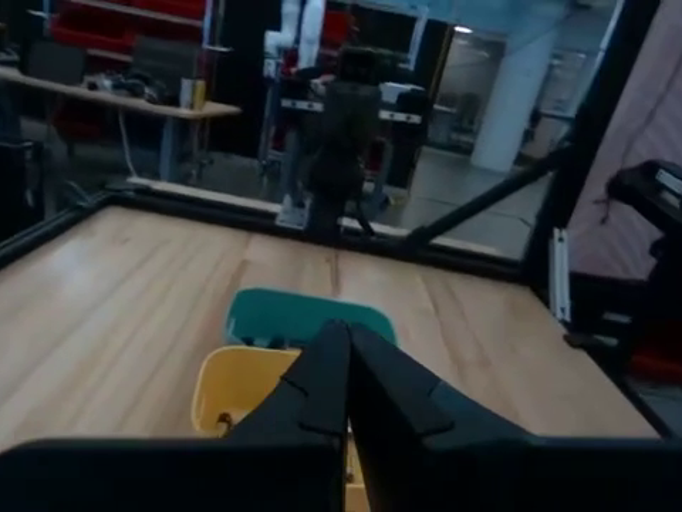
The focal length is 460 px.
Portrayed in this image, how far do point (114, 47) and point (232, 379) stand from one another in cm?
350.4

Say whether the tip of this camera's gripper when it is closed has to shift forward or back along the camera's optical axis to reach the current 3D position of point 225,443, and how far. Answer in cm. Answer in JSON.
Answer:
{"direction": "back", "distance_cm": 7.6}

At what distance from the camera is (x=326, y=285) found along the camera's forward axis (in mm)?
638

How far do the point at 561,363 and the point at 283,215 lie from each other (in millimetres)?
476

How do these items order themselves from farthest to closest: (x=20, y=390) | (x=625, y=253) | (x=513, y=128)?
1. (x=513, y=128)
2. (x=625, y=253)
3. (x=20, y=390)

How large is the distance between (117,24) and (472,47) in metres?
2.856

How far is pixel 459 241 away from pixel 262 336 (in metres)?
0.564

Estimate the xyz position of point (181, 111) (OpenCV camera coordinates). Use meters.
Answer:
(-0.846, -0.762, 2.368)

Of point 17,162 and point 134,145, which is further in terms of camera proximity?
point 134,145

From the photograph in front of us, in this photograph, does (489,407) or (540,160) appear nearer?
(489,407)

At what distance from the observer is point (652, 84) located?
1.311 m

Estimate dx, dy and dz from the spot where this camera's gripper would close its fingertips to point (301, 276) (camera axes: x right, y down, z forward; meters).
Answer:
(-0.057, 0.009, 0.536)

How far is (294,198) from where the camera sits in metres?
0.883

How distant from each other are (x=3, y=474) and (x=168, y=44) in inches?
128.89

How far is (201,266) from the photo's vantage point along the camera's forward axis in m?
0.606

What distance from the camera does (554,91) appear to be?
4124 mm

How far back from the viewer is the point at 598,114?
711mm

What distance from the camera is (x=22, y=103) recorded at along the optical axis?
2893 mm

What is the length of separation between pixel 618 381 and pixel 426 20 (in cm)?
401.7

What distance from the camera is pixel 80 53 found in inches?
97.83

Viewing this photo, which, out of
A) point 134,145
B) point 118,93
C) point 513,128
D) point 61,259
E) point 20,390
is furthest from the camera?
point 513,128

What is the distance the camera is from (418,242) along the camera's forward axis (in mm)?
799

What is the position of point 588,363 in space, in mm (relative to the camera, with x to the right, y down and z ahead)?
(308, 134, 598)

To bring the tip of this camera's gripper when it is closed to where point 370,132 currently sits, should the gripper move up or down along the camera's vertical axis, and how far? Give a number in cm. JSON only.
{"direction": "up", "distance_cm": 16.7}

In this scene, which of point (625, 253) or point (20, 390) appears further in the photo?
point (625, 253)

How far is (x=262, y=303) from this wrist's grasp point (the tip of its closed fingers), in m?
0.350

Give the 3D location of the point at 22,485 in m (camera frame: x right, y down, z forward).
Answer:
(-0.024, 0.017, 0.032)
